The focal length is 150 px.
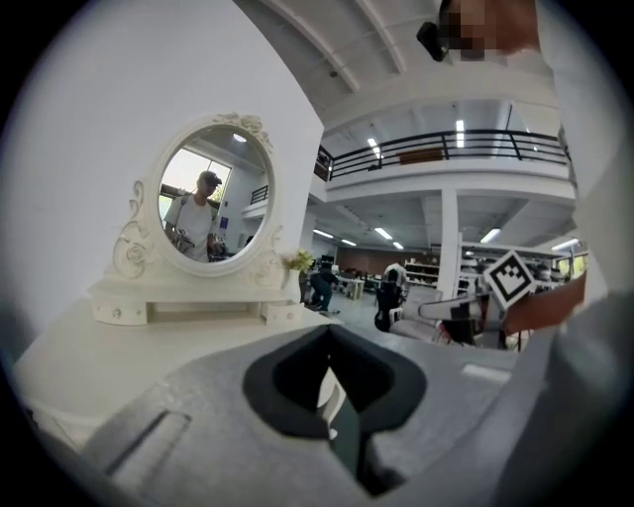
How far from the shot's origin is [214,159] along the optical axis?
479 millimetres

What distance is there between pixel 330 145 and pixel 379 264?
4637mm

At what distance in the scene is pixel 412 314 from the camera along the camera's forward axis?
1662 millimetres

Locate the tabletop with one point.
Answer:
(120,346)

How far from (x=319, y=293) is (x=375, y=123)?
5774 millimetres

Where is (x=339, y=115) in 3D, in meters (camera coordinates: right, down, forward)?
(0.480, -3.856, 3.357)

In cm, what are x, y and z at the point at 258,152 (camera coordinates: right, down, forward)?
(-30.5, -47.3, 60.3)

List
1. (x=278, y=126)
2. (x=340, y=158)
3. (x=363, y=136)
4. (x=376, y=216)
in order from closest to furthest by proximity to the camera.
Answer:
(x=278, y=126) < (x=340, y=158) < (x=376, y=216) < (x=363, y=136)

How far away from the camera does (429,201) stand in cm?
251.7

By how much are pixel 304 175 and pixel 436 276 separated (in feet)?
19.353

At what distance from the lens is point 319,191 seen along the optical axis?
308.1 centimetres

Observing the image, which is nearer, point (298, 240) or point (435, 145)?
point (298, 240)

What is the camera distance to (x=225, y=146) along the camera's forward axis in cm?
49.7

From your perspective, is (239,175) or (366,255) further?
(366,255)

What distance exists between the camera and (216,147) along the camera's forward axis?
471mm

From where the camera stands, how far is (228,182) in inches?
21.40

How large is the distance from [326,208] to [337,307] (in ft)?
9.127

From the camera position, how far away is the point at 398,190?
7.313 ft
